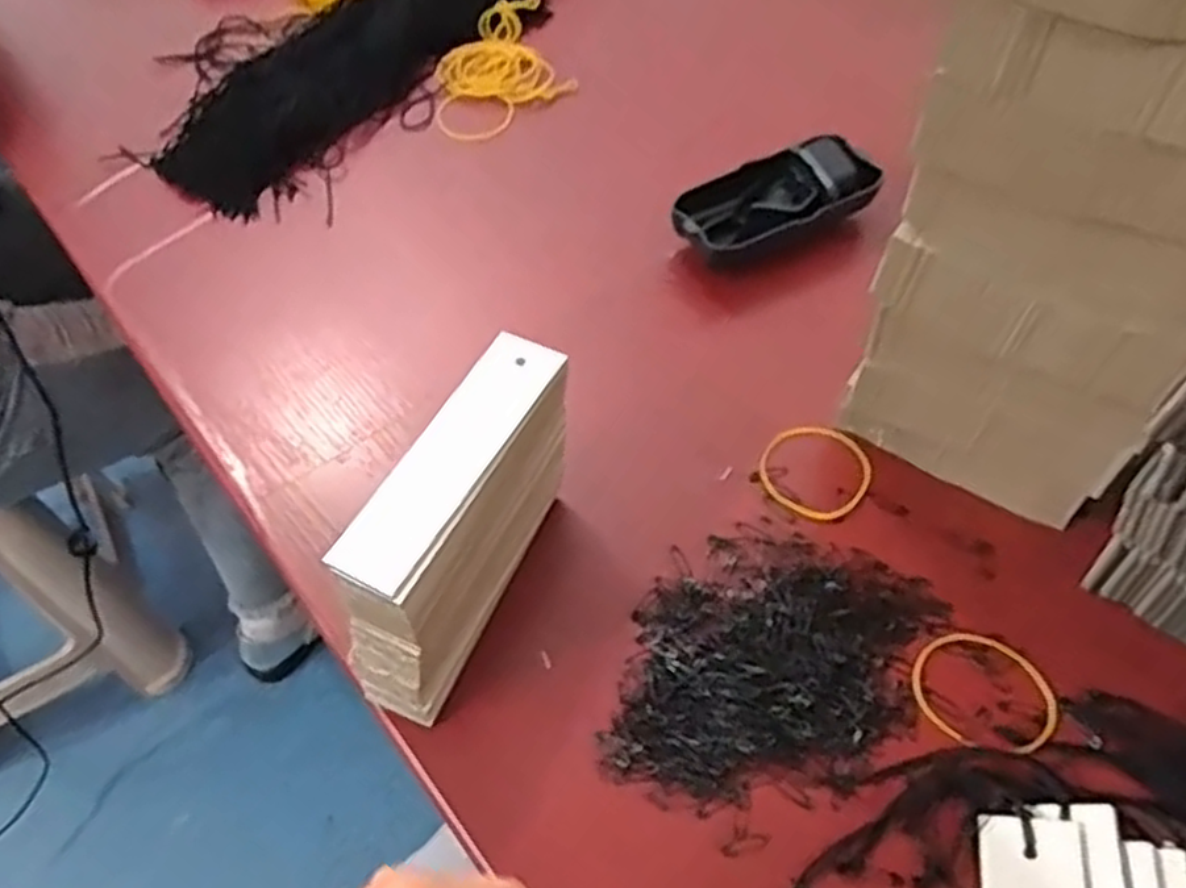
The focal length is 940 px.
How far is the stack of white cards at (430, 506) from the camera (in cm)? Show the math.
Edges: (552, 350), (366, 697)
True size ≈ 16.3 cm
Apparent size = √((552 - 366)² + (697 - 350)²) = 394 px
Depth = focal length · true size / apparent size = 940 · 16.3 / 394 = 38.9 cm
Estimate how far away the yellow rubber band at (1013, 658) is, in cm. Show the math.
Edges: (911, 694), (1056, 695)
True size ≈ 5.8 cm
Apparent size = √((1056 - 911)² + (695 - 694)²) = 145 px
Depth = focal length · true size / apparent size = 940 · 5.8 / 145 = 37.6 cm
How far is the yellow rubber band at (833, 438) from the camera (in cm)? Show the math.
Edges: (755, 474), (874, 474)
True size ≈ 5.6 cm
Apparent size = 874 - 755 = 119 px
Depth = focal length · true size / apparent size = 940 · 5.6 / 119 = 44.2 cm
